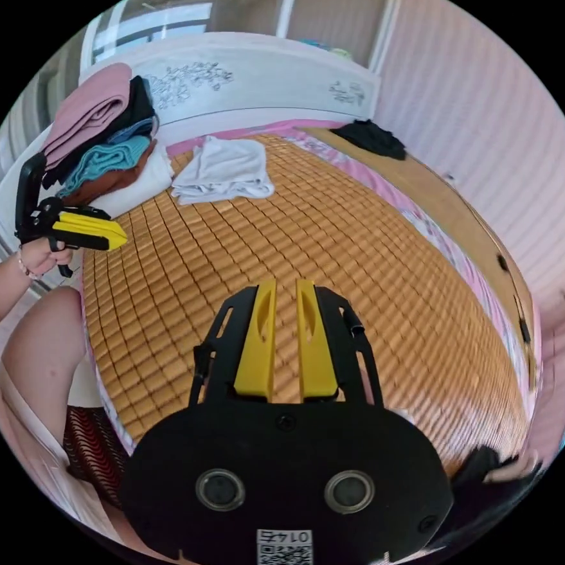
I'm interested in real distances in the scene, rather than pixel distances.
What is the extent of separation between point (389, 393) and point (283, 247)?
1.033 ft

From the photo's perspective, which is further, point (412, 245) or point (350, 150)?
point (350, 150)

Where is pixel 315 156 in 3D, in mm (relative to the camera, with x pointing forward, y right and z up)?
(579, 123, 476)

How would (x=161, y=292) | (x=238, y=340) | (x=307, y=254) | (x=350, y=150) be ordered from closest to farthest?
(x=238, y=340), (x=161, y=292), (x=307, y=254), (x=350, y=150)

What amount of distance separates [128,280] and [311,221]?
1.274ft

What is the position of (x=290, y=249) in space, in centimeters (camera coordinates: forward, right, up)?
(33.4, 1.4, 6.1)

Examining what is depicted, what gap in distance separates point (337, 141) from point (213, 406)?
3.505 feet

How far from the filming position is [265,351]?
7.2cm

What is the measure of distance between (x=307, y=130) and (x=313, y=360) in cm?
108.1

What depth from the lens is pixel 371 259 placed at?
35.2 cm

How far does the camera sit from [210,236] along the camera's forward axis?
0.33m

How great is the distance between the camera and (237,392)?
0.06 metres

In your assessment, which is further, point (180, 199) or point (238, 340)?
point (180, 199)

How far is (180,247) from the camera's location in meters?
0.31

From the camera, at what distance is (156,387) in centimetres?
19.4

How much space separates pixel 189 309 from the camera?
257mm

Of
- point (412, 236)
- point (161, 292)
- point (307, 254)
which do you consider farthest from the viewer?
point (412, 236)

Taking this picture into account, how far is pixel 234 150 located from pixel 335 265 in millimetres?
509

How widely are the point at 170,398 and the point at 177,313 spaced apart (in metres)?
0.12

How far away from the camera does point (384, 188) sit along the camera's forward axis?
1.759 feet

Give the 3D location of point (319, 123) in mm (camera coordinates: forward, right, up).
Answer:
(811, 214, 942)

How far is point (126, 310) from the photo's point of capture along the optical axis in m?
0.24
